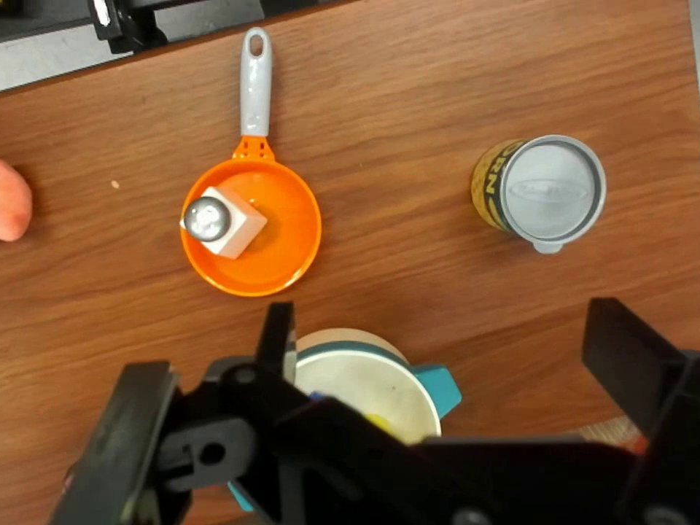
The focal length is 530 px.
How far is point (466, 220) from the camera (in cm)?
37.8
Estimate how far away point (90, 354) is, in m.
0.382
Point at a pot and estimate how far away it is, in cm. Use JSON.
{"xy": [284, 233], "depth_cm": 36.5}
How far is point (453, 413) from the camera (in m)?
0.405
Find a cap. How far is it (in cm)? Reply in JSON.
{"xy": [207, 219], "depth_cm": 29.2}
